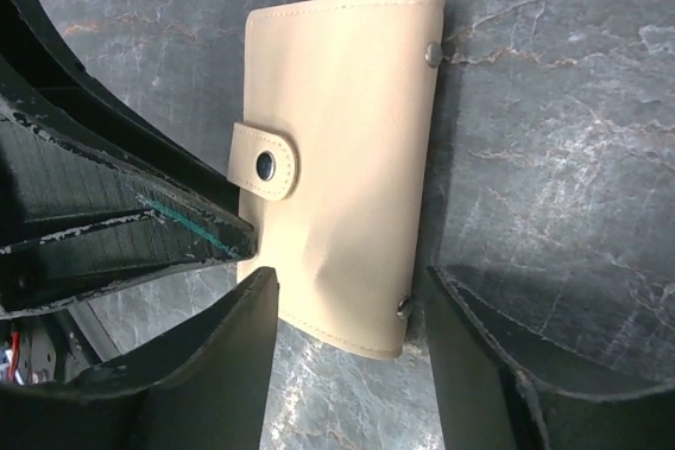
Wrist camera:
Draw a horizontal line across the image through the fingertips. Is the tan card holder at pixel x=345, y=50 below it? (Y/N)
N

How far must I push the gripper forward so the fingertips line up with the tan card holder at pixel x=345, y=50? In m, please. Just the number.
0.048

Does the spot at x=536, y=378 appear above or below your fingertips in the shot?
below

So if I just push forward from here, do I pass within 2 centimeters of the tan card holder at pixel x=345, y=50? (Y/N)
N

